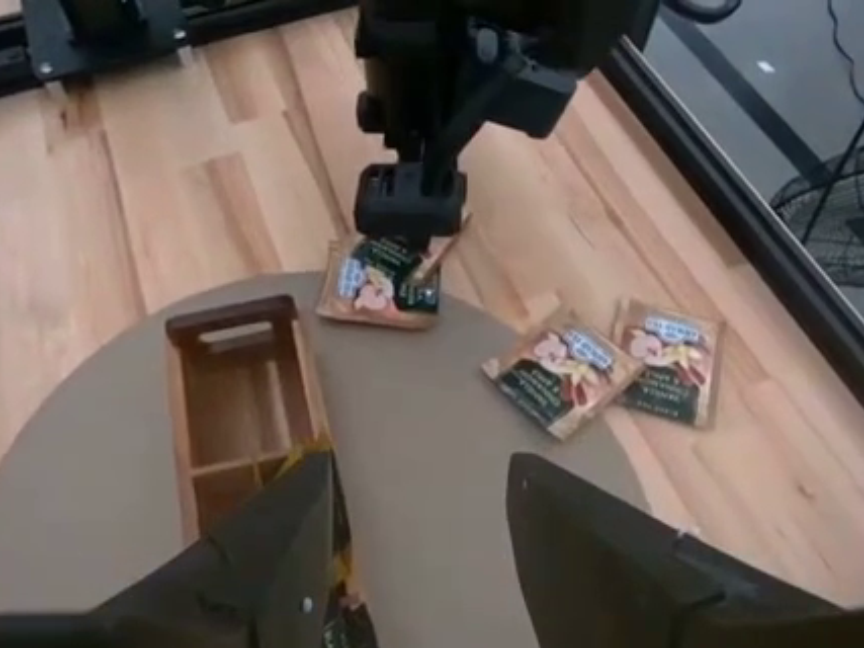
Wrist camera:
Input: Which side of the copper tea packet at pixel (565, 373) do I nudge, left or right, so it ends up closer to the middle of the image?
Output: Right
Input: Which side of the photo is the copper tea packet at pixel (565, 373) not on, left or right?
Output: Left
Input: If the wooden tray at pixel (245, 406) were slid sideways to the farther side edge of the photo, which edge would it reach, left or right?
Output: Right
